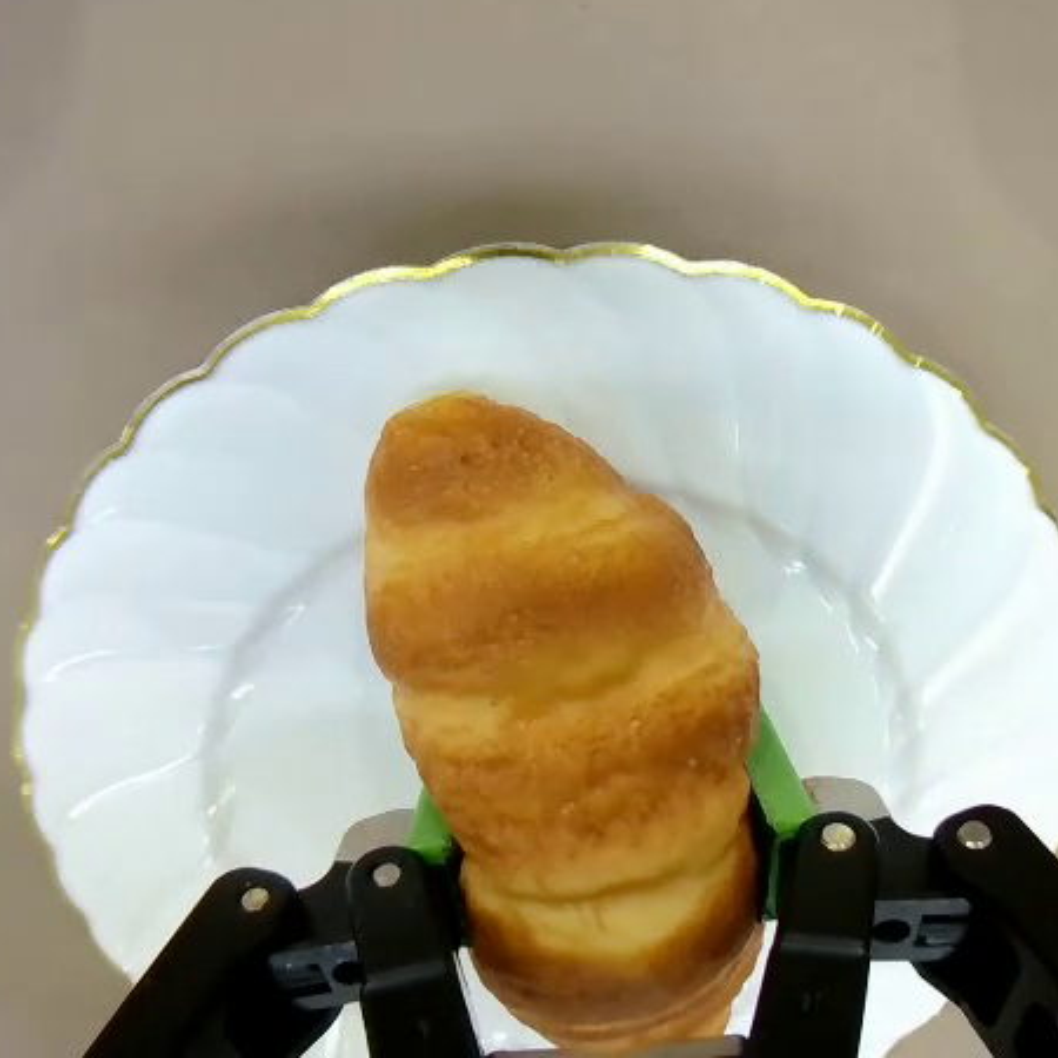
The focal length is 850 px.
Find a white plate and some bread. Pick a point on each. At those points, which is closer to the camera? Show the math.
White plate: pixel (210, 727), depth ≈ 15.2 cm
Bread: pixel (560, 645), depth ≈ 11.1 cm
Depths: 11.1 < 15.2
Closer to the camera: bread
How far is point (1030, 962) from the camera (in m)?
0.07
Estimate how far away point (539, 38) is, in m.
0.13
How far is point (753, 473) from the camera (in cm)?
13.8
